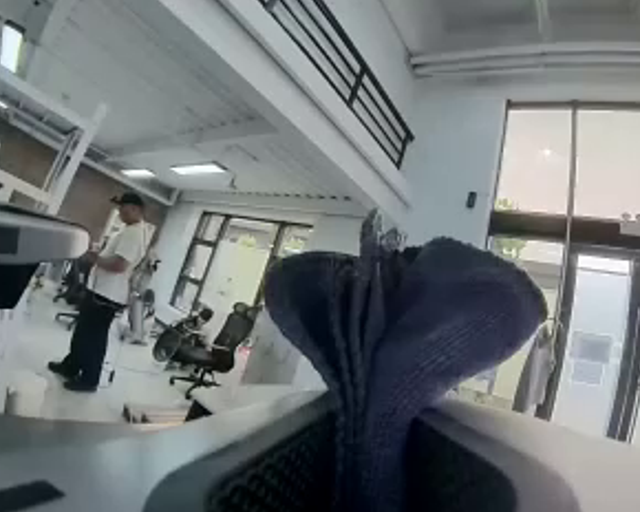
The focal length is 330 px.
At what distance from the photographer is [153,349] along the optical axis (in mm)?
4239

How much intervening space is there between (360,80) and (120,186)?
522.5cm

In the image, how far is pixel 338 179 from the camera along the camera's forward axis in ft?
10.731

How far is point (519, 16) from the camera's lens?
3.542m

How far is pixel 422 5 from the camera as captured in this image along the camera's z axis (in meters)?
3.875

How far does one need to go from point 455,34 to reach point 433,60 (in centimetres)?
102.0

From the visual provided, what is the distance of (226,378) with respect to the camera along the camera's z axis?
435.4 cm

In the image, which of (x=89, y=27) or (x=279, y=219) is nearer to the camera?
(x=89, y=27)

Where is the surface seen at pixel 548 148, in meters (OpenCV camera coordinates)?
(2.722, -1.279, 3.318)

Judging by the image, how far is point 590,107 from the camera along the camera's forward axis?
3078mm

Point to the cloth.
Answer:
(376,340)

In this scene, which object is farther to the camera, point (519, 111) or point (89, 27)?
point (519, 111)

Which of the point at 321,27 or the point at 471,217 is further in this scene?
the point at 471,217

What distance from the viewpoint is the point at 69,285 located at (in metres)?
4.406

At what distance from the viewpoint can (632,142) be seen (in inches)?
106.04

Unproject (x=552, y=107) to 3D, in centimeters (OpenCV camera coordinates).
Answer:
(294.0, -190.5, 339.2)

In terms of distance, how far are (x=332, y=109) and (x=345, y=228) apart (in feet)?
6.722

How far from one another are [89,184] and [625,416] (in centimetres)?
844.2
